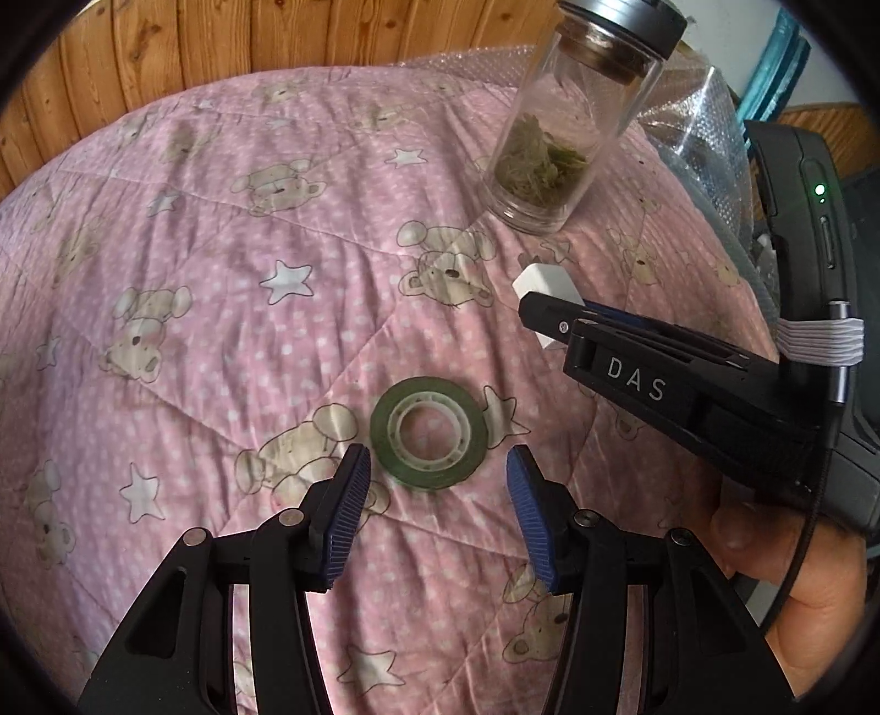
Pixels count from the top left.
- If you crop this photo from the top edge downward, is the eraser the last of the two to be cut away, compared with the tape roll?
= no
- If objects were handed over in order from the top of the image to the bottom, which of the eraser or the tape roll would be handed over last?
= the tape roll
